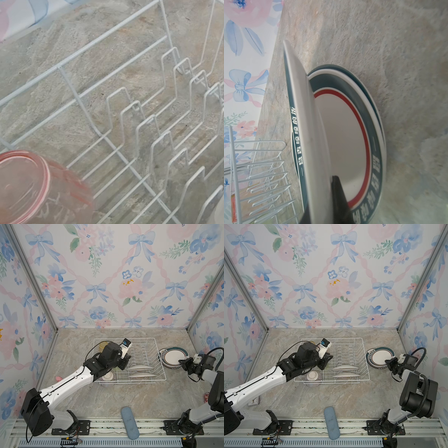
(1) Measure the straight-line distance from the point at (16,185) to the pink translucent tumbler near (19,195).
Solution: 0.9 centimetres
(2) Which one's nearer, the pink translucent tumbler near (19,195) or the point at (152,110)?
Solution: the pink translucent tumbler near (19,195)
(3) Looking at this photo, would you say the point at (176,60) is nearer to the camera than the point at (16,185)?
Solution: no
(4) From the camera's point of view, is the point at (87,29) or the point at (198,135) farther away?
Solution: the point at (87,29)
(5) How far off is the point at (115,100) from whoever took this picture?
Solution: 42.9 centimetres
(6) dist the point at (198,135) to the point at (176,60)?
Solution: 12.5 centimetres
